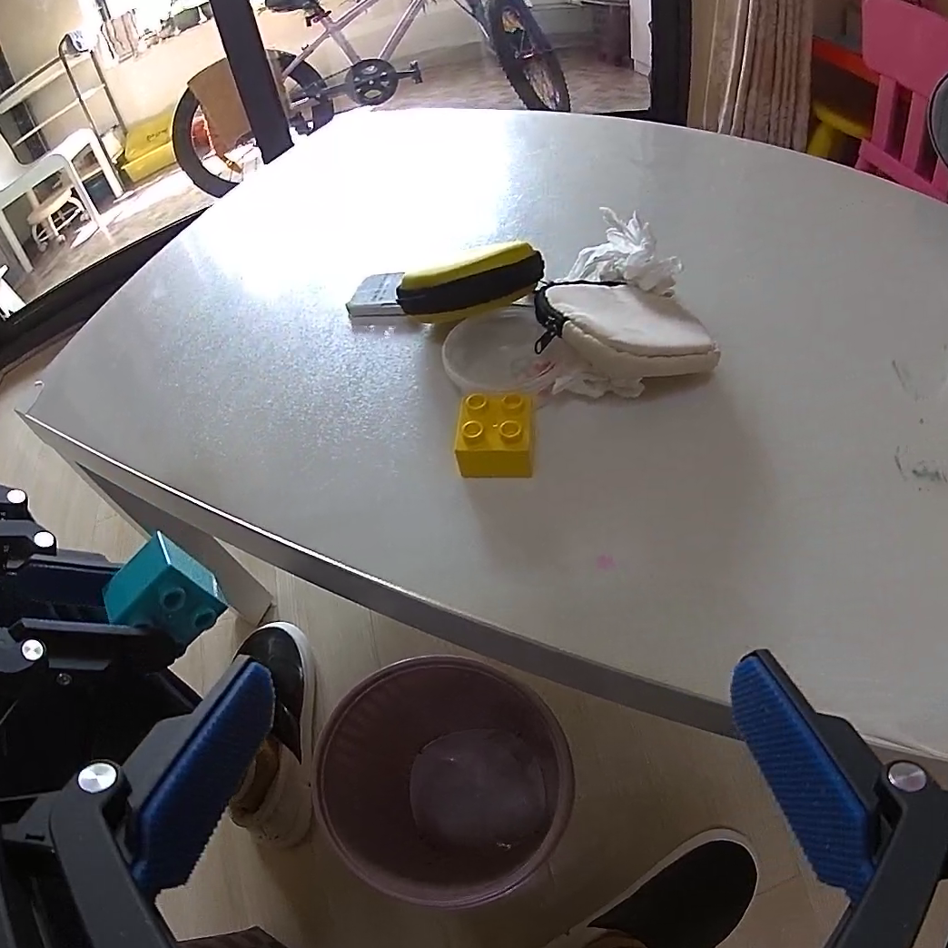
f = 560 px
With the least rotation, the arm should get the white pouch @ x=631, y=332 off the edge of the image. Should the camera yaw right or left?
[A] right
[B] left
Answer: B
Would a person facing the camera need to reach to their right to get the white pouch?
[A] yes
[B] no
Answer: B
